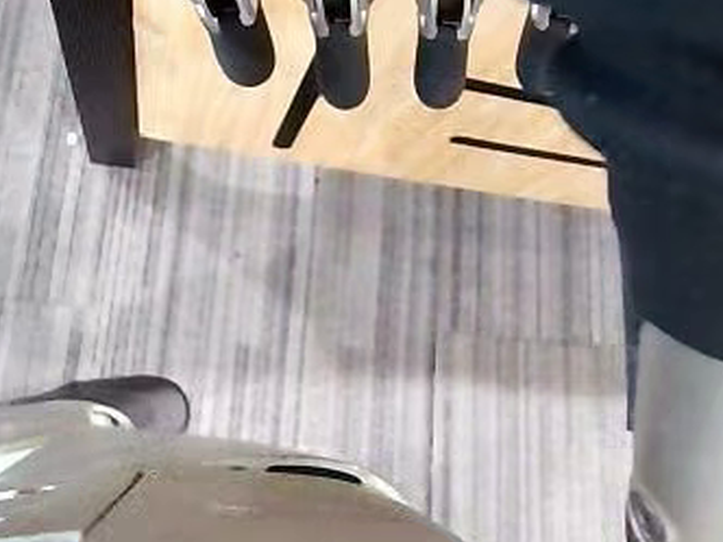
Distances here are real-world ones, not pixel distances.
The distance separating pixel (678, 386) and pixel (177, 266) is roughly 21.7 in.
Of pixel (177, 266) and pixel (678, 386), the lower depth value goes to pixel (678, 386).
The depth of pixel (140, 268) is 23.0 in.
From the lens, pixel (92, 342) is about 22.2 in away.
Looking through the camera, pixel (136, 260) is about 23.0 in away.
